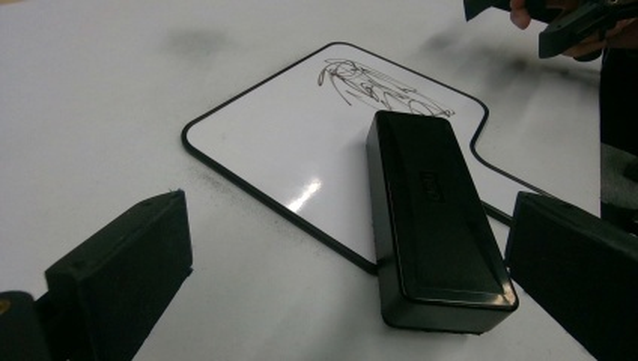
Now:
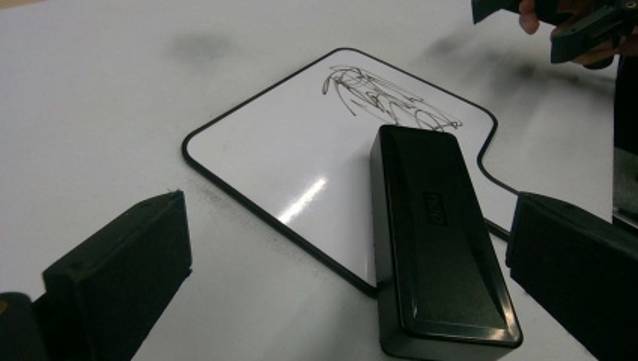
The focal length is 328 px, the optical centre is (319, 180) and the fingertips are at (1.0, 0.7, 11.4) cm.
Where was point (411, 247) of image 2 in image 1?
[410, 222]
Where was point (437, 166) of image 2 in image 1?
[432, 147]
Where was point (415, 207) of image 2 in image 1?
[413, 185]
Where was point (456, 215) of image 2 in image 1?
[452, 192]
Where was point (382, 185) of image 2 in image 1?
[380, 166]
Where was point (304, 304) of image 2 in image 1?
[307, 281]
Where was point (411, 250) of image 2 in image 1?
[410, 224]
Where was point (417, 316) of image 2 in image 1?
[418, 284]
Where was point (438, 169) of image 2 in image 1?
[433, 150]
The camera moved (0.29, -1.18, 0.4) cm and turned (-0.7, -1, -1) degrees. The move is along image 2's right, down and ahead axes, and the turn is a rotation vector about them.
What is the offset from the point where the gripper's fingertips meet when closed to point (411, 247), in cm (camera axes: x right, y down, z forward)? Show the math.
In image 1: (410, 222)
Lens distortion: small
Without the rotation = (410, 222) rotated by (0.7, 1, 1) degrees = (415, 220)
Parallax in y = 220 - 247 = -27 px
Pixels from centre = 220 - 180 = 40 px
Depth = (focal length * move down - pixels from centre * move ahead) / parallax = (328 * (-1.18) - 40 * 0.4) / (-27) = (-387.04 - 16) / (-27) = -403.04 / (-27) = 14.9 cm
Right of the camera = (x - centre x) * depth / focal length = (411 - 319) * 14.9 / 328 = 4.2 cm
Down from the camera = (y - centre y) * depth / focal length = (247 - 180) * 14.9 / 328 = 3.0 cm
Offset = (right, down, depth) - fingertips = (4.2, 3.0, 14.9) - (1.0, 0.7, 11.4) = (3.2, 2.3, 3.5) cm
Would the fingertips close on that exact spot? no
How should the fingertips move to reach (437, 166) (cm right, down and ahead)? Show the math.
In image 1: (432, 147)
Lens distortion: small
Without the rotation = (432, 147) rotated by (0.7, 1, 1) degrees = (439, 145)
Parallax in y = 145 - 166 = -21 px
Pixels from centre = 145 - 180 = -35 px
Depth = (focal length * move down - pixels from centre * move ahead) / parallax = (328 * (-1.18) - (-35) * 0.4) / (-21) = (-387.04 - (-14)) / (-21) = -373.04 / (-21) = 17.8 cm
Right of the camera = (x - centre x) * depth / focal length = (437 - 319) * 17.8 / 328 = 6.4 cm
Down from the camera = (y - centre y) * depth / focal length = (166 - 180) * 17.8 / 328 = -0.8 cm
Offset = (right, down, depth) - fingertips = (6.4, -0.8, 17.8) - (1.0, 0.7, 11.4) = (5.4, -1.5, 6.4) cm
Would the fingertips close on that exact spot? no
